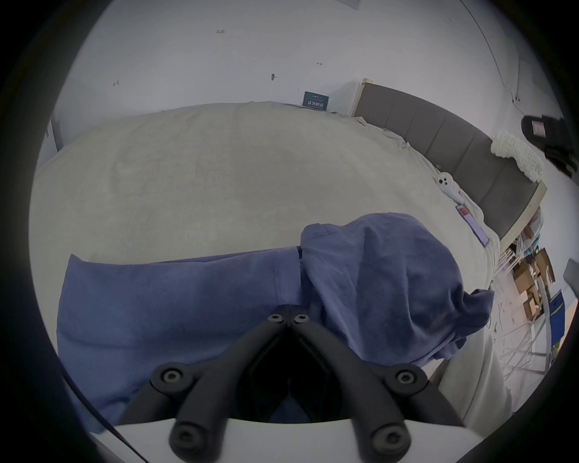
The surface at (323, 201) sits 23 cm from the camera.
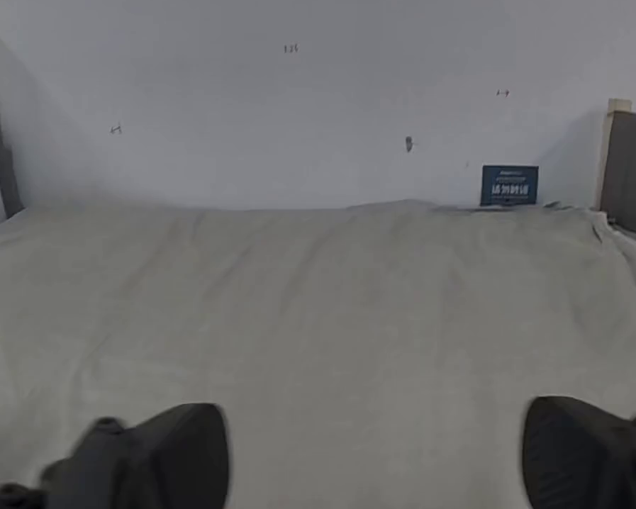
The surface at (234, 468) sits 40 cm from the camera.
